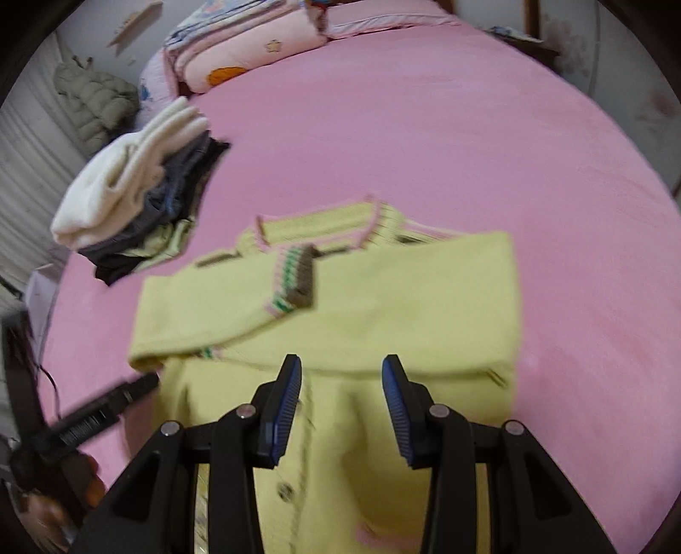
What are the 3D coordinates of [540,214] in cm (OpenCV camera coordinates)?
(19.5, -7.7, 19.3)

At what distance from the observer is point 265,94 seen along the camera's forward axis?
1.682ft

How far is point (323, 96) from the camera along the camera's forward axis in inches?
16.19

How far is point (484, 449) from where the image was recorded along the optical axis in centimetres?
6.4

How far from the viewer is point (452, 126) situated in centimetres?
27.7

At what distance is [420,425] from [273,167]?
1.174 feet

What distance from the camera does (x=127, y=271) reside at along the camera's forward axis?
1.105 feet

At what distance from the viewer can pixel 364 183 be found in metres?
0.265

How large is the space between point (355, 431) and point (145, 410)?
0.223 m

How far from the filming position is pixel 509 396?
0.466 feet

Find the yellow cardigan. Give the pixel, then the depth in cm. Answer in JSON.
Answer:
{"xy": [340, 323], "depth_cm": 19.9}

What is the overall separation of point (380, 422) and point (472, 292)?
0.116 meters

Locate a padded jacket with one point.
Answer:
(94,98)

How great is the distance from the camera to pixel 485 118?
0.892 ft

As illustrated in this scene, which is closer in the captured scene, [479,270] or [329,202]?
[479,270]

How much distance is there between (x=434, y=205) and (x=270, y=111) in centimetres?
44.0

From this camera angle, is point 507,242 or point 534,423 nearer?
point 534,423

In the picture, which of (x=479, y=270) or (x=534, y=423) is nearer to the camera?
(x=534, y=423)

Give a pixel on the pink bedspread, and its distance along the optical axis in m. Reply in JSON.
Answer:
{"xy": [425, 127], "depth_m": 0.288}

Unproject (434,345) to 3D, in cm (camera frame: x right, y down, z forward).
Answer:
(6.5, 3.7, 17.2)
